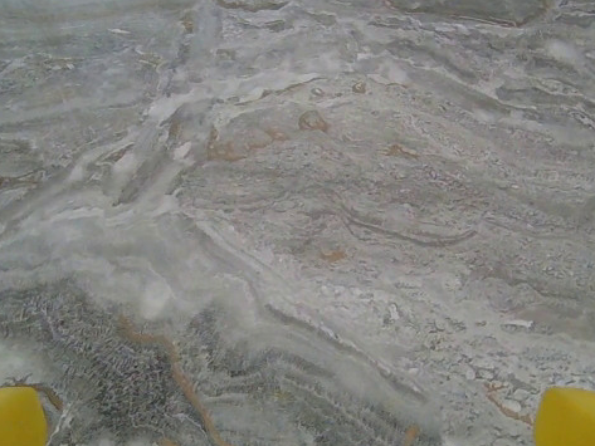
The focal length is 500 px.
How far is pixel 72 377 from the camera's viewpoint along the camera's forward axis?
0.156 metres

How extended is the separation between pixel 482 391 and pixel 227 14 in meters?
0.245

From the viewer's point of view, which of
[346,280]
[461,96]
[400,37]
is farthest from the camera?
[400,37]

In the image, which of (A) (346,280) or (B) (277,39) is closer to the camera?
(A) (346,280)

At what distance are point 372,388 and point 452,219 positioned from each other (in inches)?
3.01

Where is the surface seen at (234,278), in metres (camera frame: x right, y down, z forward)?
(-0.023, 0.020, 0.179)

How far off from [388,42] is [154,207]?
0.519ft

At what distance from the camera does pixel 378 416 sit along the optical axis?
5.84 inches

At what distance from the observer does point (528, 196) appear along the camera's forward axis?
0.661ft

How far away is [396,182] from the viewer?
20.7cm

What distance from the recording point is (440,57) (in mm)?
261

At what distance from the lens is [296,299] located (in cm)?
17.3

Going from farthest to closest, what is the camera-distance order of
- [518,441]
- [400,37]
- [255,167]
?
[400,37], [255,167], [518,441]

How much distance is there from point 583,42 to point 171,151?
223mm

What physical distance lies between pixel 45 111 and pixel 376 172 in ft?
0.540

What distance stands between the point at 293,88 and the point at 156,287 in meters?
0.124

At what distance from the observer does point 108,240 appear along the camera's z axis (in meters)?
0.191

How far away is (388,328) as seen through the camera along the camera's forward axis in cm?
16.6

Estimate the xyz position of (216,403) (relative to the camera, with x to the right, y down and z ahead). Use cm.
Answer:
(-2.5, 5.6, 15.1)

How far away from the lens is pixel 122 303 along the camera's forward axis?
0.568 ft

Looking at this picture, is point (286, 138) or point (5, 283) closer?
point (5, 283)

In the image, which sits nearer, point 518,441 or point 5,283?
point 518,441

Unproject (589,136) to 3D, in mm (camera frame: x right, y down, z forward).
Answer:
(129, -38, 222)
